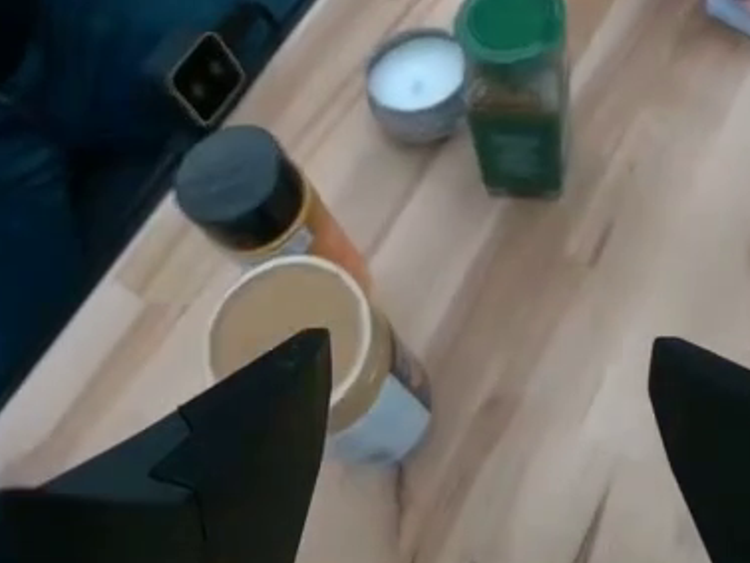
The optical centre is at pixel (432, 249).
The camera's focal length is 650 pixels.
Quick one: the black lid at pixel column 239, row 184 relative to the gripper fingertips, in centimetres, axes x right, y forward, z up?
[-8.3, 12.9, 4.4]

